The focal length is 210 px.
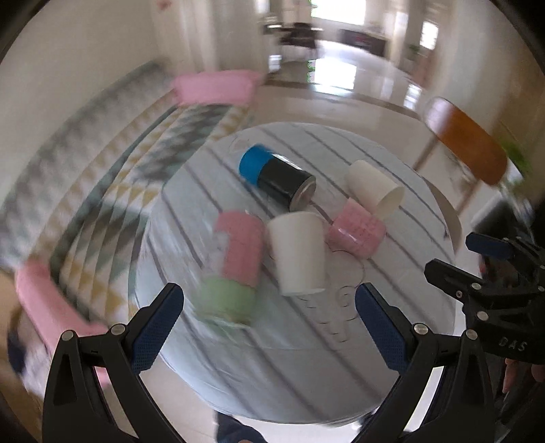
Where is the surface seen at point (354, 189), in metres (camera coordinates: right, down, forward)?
(0.140, -0.055, 0.313)

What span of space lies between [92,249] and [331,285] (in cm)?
94.9

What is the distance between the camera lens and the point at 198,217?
326mm

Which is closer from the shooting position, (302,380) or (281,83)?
(302,380)

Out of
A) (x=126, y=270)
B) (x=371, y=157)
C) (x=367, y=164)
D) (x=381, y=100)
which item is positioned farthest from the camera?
(x=381, y=100)

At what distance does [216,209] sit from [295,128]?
0.863 feet

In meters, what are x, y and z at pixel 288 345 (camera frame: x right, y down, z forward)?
(0.026, 0.147, 0.225)

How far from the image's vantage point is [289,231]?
0.241m

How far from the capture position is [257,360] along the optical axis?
0.215 meters

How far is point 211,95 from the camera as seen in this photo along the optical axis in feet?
3.848

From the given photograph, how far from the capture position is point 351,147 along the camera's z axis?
403 mm

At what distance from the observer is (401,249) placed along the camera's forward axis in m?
0.282

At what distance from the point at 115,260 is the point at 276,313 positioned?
726 millimetres

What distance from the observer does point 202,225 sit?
31.8 cm

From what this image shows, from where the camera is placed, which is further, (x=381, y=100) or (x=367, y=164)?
(x=381, y=100)

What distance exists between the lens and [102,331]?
0.459 metres

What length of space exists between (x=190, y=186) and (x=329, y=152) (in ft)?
0.913

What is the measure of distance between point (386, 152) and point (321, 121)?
1668 mm

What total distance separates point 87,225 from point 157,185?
17.48 inches

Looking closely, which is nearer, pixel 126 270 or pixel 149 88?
pixel 126 270

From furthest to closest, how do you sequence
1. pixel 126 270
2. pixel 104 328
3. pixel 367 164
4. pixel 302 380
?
1. pixel 126 270
2. pixel 104 328
3. pixel 367 164
4. pixel 302 380

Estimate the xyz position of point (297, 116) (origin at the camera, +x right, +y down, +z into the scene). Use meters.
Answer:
(0.294, -1.051, 1.854)

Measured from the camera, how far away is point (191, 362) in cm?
21.2
